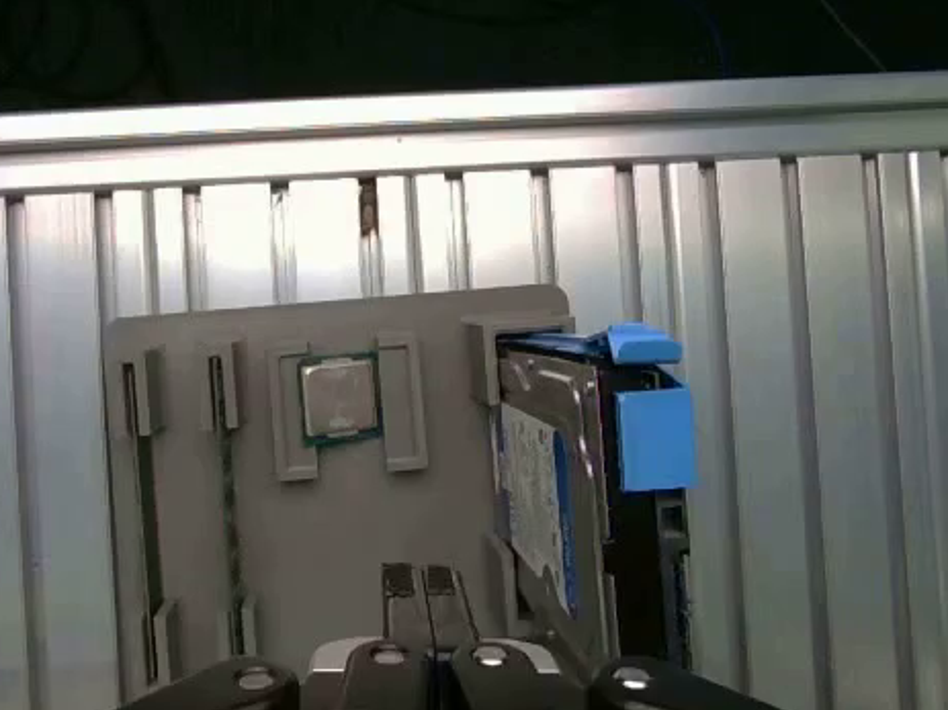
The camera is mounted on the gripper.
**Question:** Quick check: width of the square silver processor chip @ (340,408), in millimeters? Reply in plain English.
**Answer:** The physical width of the square silver processor chip @ (340,408) comes out to 31 millimeters.

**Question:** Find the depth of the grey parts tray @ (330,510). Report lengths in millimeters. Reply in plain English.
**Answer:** The grey parts tray @ (330,510) has a depth from the camera of 361 millimeters.

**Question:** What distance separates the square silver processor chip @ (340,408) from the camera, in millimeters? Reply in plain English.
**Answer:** From the lens, the square silver processor chip @ (340,408) is about 354 millimeters away.

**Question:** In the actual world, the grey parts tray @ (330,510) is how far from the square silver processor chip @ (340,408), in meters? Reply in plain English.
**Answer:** The direct distance between the grey parts tray @ (330,510) and the square silver processor chip @ (340,408) works out to 0.048 meters.

